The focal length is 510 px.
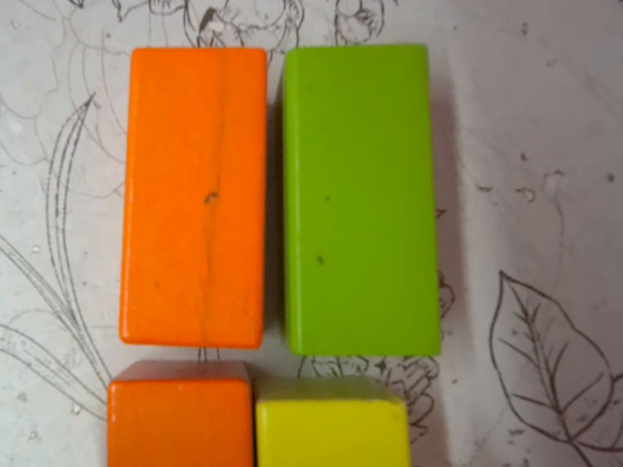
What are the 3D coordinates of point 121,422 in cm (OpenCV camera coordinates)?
(-3.9, 3.6, 9.8)

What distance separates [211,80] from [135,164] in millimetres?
23

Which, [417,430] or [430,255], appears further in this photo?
[417,430]

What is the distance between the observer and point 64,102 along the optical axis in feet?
0.432

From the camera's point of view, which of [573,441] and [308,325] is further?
[573,441]

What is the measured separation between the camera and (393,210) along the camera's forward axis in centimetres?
11.2

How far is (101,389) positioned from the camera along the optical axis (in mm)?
126

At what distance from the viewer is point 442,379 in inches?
5.53

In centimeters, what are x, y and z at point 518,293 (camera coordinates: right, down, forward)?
(5.0, 1.4, 14.6)

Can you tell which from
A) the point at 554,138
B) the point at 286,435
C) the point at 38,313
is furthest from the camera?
the point at 554,138

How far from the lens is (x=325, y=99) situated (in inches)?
4.40

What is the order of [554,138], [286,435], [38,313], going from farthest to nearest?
1. [554,138]
2. [38,313]
3. [286,435]

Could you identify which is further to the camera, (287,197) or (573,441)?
(573,441)

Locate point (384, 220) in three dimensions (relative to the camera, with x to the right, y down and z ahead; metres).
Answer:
(0.014, -0.002, 0.111)

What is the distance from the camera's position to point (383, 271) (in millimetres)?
110

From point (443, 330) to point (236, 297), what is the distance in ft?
0.201

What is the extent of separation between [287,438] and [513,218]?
82 mm

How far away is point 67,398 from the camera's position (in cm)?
12.4

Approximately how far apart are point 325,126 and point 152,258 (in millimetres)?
44

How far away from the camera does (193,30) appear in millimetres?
140

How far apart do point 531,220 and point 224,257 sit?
85mm

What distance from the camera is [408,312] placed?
0.110 metres
